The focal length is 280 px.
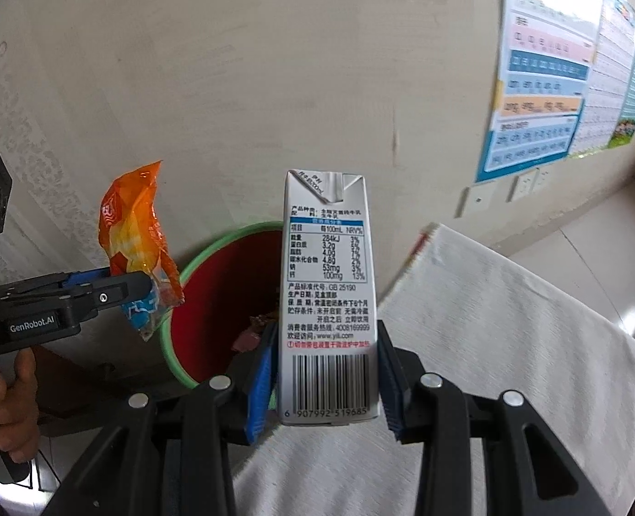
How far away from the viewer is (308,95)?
0.290 metres

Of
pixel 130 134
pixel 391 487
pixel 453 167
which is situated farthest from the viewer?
pixel 453 167

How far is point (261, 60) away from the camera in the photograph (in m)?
0.241

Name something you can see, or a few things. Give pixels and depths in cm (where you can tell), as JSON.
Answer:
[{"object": "milk box", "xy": [328, 291], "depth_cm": 10.8}, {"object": "white wall", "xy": [190, 85], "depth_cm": 23.7}, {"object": "poster", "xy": [543, 76]}]

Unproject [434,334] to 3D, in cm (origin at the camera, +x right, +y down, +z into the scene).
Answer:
(13.1, 8.6, 28.9)

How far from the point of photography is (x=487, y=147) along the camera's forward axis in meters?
0.427

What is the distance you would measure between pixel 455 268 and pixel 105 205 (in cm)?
38.6

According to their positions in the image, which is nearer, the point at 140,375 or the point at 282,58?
the point at 282,58

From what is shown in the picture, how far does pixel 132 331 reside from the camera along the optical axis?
1.728 ft

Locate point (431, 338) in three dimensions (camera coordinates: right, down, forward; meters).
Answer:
(0.126, 0.090, 0.288)

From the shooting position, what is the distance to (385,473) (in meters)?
0.211

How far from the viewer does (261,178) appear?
362 millimetres

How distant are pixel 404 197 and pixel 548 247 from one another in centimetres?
78.2

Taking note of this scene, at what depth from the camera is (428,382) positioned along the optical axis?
2.93 inches

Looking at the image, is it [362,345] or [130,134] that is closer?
[362,345]

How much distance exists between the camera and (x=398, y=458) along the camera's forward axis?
218mm

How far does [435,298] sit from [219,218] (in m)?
0.311

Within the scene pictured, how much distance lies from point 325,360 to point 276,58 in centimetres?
29.5
